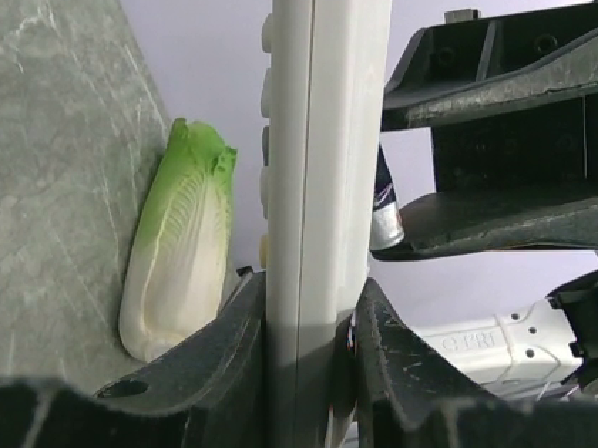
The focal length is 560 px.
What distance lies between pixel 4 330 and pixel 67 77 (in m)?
0.250

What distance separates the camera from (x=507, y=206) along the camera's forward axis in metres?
0.142

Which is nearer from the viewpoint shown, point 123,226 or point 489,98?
point 489,98

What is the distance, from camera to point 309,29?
0.085m

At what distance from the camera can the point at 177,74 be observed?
2.340 feet

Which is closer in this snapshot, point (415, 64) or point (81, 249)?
point (415, 64)

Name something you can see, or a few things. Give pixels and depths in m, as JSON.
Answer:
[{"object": "white remote control", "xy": [323, 90], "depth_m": 0.089}]

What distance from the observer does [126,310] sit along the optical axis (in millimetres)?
421

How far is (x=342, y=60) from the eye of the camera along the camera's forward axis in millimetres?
87

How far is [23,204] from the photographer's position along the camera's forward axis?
1.248 ft

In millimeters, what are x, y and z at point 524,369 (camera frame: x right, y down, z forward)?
(191, 123, 456)

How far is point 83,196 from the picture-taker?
0.451 metres

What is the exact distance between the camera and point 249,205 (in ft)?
2.459

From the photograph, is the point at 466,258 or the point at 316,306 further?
the point at 466,258

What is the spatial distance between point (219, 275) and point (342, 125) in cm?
39.0

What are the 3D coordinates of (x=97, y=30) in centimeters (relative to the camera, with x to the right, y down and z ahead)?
(-20.4, -19.7, 57.9)

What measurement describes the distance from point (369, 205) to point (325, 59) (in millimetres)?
34

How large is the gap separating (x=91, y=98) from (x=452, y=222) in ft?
1.507
